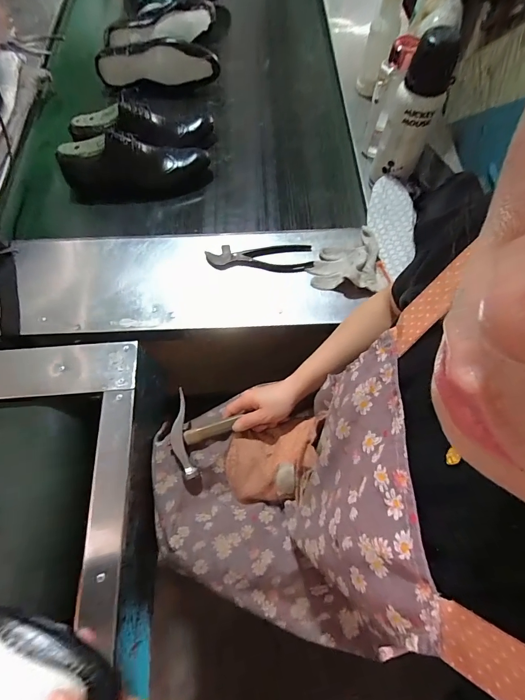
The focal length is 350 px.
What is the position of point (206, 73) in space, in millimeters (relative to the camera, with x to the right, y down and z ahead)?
(-137, -674, 846)

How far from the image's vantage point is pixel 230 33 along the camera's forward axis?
1.052m

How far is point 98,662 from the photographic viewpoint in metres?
0.285

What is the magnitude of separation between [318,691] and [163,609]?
1.673ft

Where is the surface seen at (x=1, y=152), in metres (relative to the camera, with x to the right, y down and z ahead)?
(-0.574, -0.433, 0.764)

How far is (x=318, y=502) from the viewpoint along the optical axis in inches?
16.16

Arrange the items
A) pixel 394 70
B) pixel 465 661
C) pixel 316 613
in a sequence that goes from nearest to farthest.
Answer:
1. pixel 465 661
2. pixel 316 613
3. pixel 394 70

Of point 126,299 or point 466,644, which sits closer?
point 466,644

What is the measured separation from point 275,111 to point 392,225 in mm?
462

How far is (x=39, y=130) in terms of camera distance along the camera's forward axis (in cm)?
83.3

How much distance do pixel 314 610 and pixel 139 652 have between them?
0.250 metres

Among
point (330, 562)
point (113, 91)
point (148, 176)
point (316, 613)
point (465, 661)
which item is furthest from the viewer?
point (113, 91)

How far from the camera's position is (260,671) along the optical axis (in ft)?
3.345

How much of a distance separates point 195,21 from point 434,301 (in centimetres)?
108.0

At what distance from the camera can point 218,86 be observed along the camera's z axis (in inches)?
34.68

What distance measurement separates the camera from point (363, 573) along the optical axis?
0.964 ft

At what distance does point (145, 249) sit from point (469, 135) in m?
0.786

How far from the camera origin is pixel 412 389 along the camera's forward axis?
0.283 m

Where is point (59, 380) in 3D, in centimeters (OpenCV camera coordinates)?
(-31.6, 4.8, 54.2)

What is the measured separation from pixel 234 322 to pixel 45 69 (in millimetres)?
879

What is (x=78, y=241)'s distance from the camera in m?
0.688

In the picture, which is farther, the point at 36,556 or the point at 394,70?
the point at 394,70
